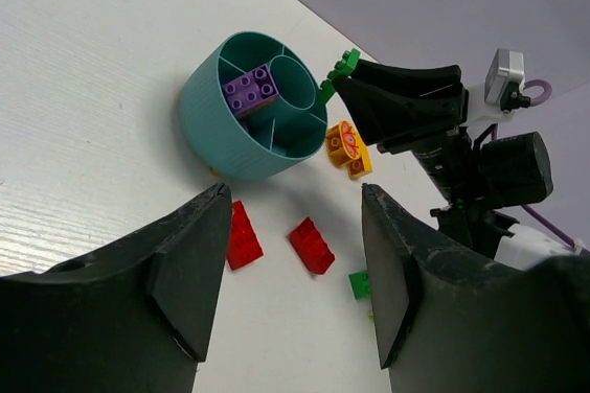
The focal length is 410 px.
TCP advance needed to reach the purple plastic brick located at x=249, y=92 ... 19.4 centimeters
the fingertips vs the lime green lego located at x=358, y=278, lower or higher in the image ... higher
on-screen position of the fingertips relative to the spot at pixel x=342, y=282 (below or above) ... above
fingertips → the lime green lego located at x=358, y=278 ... 41.5 centimeters
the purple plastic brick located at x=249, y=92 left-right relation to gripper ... left
